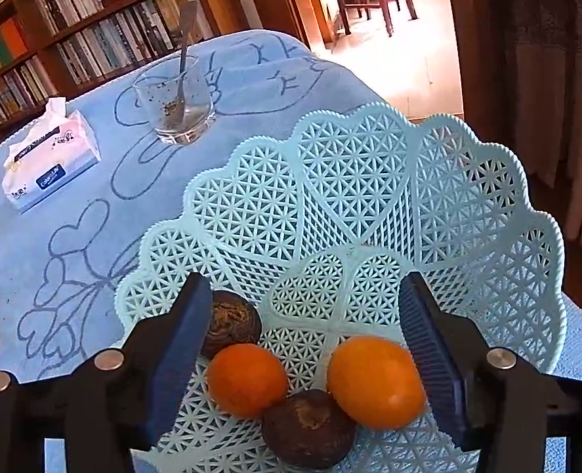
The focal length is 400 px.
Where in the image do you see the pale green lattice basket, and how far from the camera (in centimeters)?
[372, 177], 22.0 centimeters

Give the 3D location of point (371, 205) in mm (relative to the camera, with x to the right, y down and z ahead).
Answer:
(45, -17, 223)

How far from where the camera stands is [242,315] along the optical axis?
0.679 ft

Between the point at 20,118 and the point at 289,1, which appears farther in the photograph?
the point at 20,118

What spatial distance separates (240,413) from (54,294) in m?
0.217

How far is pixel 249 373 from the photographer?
0.171 metres

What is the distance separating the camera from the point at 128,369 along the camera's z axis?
7.8 centimetres

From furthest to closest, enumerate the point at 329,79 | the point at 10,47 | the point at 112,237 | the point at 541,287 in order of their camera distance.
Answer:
the point at 10,47 → the point at 329,79 → the point at 112,237 → the point at 541,287

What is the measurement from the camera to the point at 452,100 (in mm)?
1642

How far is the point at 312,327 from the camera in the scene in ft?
0.680

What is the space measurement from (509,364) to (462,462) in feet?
0.202

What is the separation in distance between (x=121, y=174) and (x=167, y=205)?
95 mm

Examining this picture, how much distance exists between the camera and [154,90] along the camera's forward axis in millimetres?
348

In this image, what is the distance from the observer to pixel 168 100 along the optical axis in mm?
356

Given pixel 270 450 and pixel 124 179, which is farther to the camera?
pixel 124 179

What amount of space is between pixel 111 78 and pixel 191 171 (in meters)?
1.312

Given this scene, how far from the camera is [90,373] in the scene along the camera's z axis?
74 millimetres

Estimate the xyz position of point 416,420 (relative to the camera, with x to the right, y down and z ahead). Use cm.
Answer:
(5.1, 7.8, 14.9)
